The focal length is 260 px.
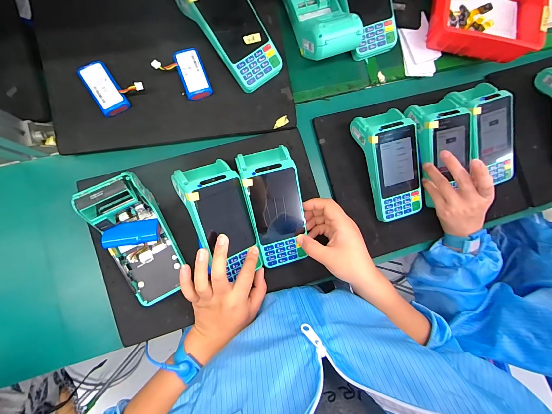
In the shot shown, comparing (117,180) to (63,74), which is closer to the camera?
(117,180)

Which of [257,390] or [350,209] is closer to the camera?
[257,390]

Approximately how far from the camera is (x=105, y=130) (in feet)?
1.23

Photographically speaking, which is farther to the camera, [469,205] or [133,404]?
[469,205]

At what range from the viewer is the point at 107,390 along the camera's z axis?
795mm

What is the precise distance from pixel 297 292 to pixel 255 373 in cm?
12.4

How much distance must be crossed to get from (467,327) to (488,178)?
26.3 cm

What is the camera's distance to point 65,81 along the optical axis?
0.36 meters

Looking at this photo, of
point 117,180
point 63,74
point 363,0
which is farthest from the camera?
point 363,0

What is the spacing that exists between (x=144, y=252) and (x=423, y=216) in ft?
1.47

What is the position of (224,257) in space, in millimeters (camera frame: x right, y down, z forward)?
(-64, 62, 322)

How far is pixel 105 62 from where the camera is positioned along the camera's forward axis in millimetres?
372

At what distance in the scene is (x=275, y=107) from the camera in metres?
0.41

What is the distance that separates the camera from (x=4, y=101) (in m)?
0.35

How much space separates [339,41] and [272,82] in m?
0.11

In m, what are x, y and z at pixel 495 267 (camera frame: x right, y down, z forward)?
(0.344, 0.094, 0.407)

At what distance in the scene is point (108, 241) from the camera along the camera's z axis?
0.34 metres

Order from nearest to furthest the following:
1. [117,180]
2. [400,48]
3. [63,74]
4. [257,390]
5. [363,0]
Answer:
[257,390], [117,180], [63,74], [363,0], [400,48]

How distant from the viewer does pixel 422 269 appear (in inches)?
19.71

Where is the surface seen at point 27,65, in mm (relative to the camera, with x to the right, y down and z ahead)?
(-334, -190, 350)

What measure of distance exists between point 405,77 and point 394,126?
149 mm

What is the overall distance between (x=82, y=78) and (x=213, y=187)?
0.758 ft

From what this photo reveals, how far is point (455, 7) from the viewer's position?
0.45 metres
